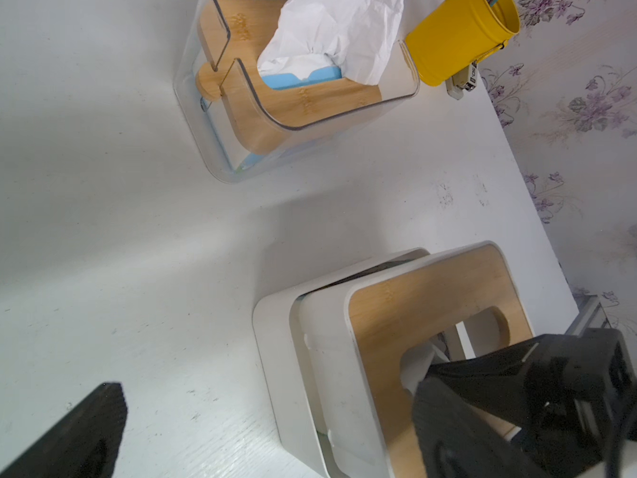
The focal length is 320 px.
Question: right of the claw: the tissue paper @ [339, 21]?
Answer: yes

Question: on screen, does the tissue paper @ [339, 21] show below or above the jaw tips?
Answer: above

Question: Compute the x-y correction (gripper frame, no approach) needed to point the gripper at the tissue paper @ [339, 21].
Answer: right 5.7 cm, up 10.2 cm

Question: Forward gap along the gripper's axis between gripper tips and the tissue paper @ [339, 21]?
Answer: 24.5 cm

